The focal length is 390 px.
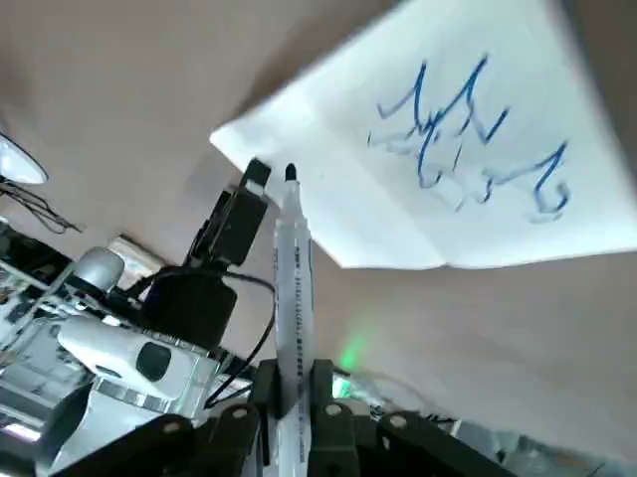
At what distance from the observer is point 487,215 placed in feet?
0.915

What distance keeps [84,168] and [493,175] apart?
1.880 feet

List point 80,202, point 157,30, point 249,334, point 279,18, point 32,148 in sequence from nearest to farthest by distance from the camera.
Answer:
point 279,18 < point 157,30 < point 32,148 < point 80,202 < point 249,334

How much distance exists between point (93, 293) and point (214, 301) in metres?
0.092

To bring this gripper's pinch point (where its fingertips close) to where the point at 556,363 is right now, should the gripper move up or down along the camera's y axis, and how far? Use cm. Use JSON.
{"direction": "down", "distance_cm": 8.6}

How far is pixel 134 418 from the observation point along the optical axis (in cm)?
28.6

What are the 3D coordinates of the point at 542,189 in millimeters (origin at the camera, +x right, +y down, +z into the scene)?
(142, -32, 243)

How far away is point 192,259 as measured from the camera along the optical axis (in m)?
0.333

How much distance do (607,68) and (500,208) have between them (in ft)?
0.353

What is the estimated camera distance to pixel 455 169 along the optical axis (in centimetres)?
26.0

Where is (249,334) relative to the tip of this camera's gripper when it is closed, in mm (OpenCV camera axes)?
(-183, 201, 890)

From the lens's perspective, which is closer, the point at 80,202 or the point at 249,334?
the point at 80,202

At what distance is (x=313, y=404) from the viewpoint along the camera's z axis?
116mm

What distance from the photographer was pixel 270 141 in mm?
318

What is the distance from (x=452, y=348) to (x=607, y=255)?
0.293 metres

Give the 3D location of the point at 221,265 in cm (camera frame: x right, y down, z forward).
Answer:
(-8.4, 2.2, 33.0)

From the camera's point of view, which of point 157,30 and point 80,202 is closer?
point 157,30

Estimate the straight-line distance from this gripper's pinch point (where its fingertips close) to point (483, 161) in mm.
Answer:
178

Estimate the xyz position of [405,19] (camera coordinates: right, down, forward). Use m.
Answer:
(0.044, -0.113, 0.195)

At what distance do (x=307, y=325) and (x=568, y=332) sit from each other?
345mm

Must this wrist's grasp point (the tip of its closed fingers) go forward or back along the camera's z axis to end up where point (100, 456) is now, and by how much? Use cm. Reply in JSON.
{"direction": "back", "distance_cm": 6.4}

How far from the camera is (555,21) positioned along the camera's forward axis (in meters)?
0.170

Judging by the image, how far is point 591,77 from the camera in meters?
0.185

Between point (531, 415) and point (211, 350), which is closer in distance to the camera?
point (211, 350)

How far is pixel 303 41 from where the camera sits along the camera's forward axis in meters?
0.238

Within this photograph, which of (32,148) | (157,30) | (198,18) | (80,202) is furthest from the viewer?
(80,202)

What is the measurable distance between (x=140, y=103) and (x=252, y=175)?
0.138m
